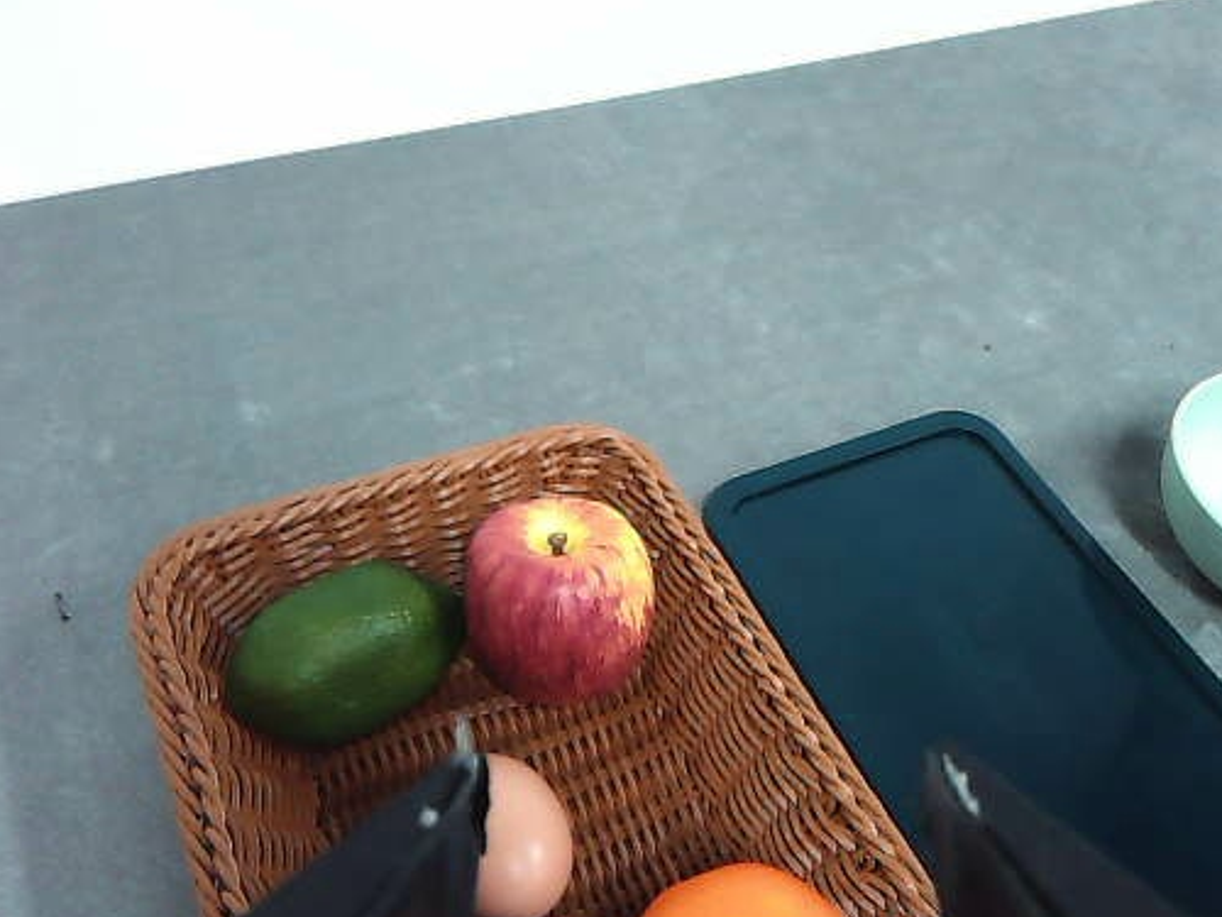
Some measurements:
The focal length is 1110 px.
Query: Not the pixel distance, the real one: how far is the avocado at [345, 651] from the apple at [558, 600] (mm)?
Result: 75 mm.
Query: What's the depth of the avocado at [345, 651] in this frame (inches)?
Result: 15.1 in.
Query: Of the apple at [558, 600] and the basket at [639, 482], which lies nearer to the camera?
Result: The apple.
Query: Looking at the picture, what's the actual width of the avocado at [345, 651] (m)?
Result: 0.057 m.
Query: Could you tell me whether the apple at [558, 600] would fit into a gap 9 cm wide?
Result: Yes.
